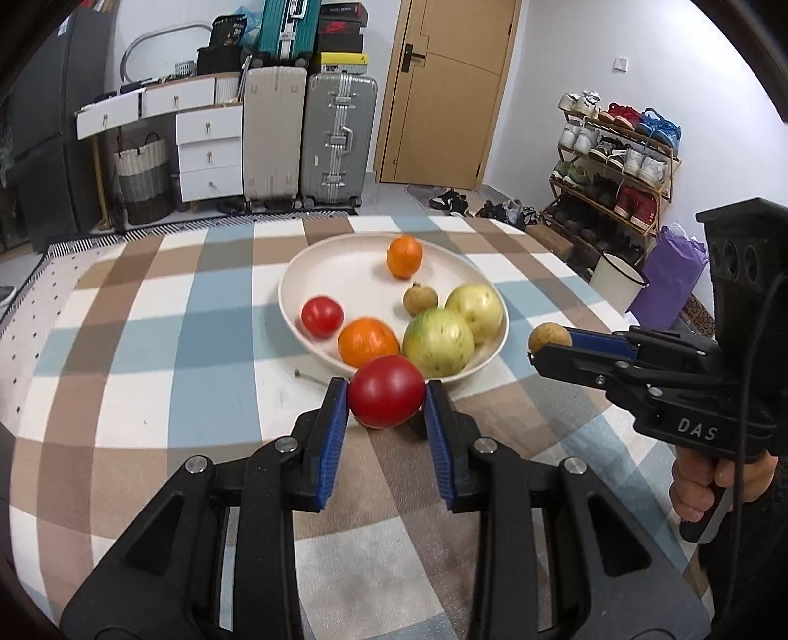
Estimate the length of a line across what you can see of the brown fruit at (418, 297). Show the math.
Physical size: about 3.6 cm
Endpoints: (403, 304), (435, 291)
Size in the image = sqrt((435 - 403)^2 + (304 - 291)^2) = 35 px
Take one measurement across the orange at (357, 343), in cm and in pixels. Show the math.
Physical size: about 4.6 cm
Endpoints: (338, 350), (392, 331)
Size in the image = sqrt((392 - 338)^2 + (350 - 331)^2) = 57 px
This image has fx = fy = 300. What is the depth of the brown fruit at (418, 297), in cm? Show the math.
Distance = focal length * physical size / size in the image = 300 * 3.6 / 35 = 30.9 cm
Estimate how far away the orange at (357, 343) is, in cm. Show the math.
Distance = focal length * physical size / size in the image = 300 * 4.6 / 57 = 24.2 cm
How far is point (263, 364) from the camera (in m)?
0.255
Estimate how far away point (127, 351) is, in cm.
22.4
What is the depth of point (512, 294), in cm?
40.6
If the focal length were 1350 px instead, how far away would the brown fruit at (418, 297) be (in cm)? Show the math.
Distance = focal length * physical size / size in the image = 1350 * 3.6 / 35 = 138.9 cm
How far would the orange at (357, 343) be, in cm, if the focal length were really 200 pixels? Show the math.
Distance = focal length * physical size / size in the image = 200 * 4.6 / 57 = 16.1 cm
